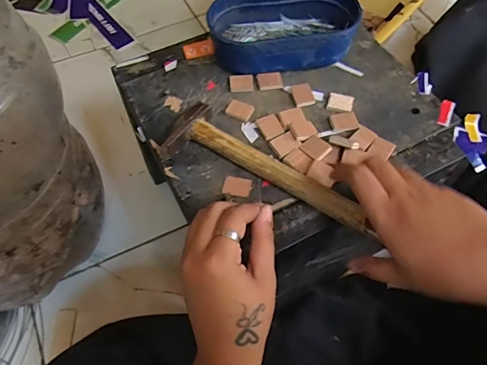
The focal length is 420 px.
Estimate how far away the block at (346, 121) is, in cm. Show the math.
Endpoints: (329, 122), (357, 120)
True size ≈ 2.8 cm
Size in pixels = √((357 − 329)² + (122 − 120)²) = 28 px
Depth = focal length × true size / size in pixels = 420 × 2.8 / 28 = 42.0 cm
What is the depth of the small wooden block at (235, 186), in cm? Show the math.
Endpoints: (223, 183), (252, 188)
True size ≈ 2.6 cm
Size in pixels = √((252 − 223)² + (188 − 183)²) = 29 px
Depth = focal length × true size / size in pixels = 420 × 2.6 / 29 = 37.7 cm
